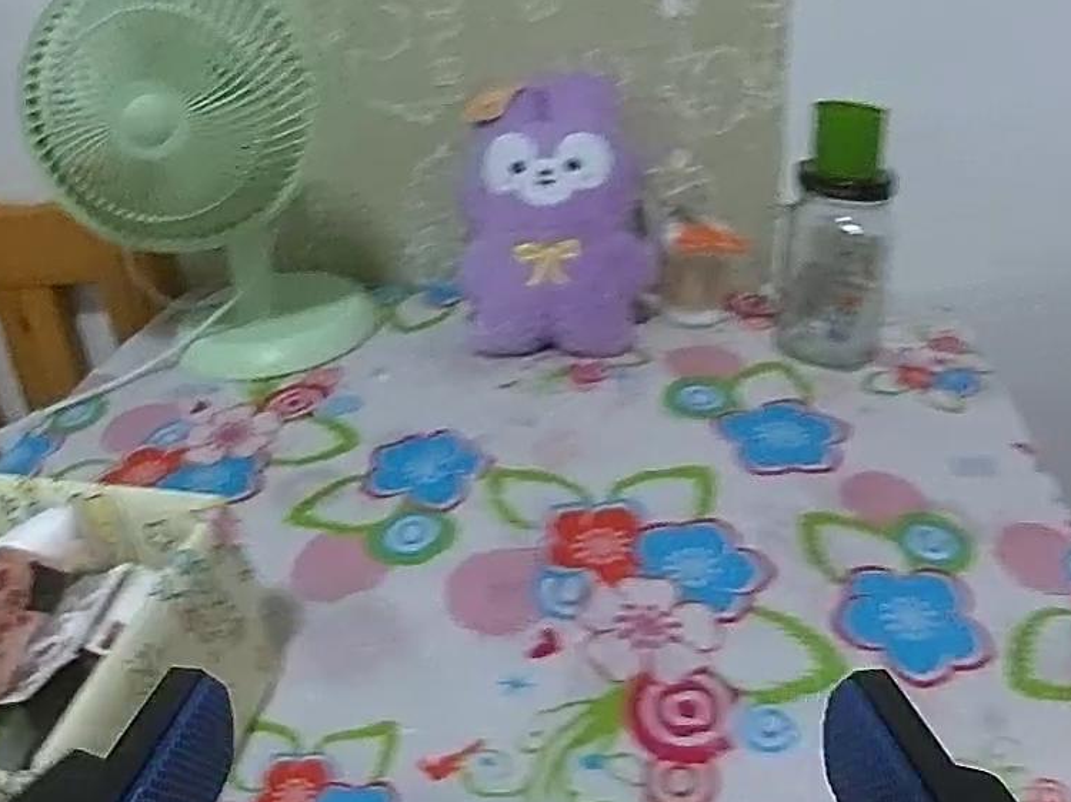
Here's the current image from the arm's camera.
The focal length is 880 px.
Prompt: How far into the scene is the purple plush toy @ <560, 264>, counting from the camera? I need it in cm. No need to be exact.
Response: 61

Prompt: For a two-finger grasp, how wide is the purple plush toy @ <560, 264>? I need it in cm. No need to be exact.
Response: 12

